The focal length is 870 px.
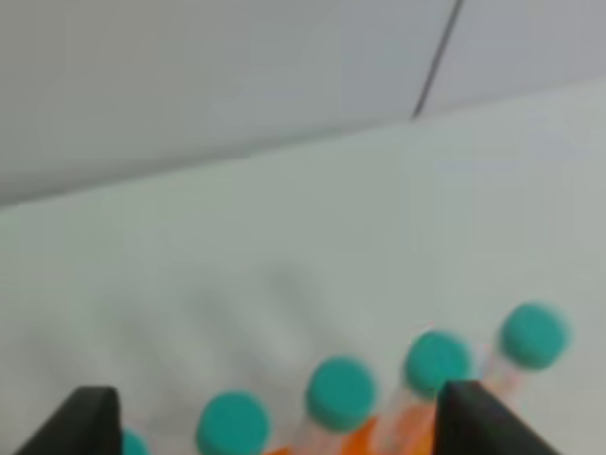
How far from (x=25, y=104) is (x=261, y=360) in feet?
0.52

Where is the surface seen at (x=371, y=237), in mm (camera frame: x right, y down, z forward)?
(36, 5, 456)

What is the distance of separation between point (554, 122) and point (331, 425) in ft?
1.06

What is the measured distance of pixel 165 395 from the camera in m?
0.37

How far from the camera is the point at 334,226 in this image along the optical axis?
457mm

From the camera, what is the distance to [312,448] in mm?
300

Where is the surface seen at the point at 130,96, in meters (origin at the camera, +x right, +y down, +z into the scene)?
(-0.082, -0.062, 0.413)

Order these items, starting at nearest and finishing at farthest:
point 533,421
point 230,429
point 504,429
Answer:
1. point 504,429
2. point 230,429
3. point 533,421

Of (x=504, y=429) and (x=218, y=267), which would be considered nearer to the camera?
(x=504, y=429)

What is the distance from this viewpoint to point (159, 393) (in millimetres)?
374

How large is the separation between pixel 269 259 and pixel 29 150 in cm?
12.7

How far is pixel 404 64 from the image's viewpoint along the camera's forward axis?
0.48 m

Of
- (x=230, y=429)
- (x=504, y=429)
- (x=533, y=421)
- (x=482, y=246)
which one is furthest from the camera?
(x=482, y=246)

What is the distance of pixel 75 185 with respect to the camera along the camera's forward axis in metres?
0.45

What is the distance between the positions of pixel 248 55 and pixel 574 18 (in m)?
0.20

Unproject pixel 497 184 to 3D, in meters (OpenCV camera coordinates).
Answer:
(0.109, -0.024, 0.499)

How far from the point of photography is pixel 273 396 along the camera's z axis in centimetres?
38.7

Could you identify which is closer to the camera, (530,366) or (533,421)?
(530,366)

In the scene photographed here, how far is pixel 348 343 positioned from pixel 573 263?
132 mm

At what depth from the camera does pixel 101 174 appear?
0.45 meters

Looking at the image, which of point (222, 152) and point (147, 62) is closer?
point (147, 62)

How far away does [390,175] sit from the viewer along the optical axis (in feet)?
1.61

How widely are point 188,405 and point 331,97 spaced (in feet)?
0.62
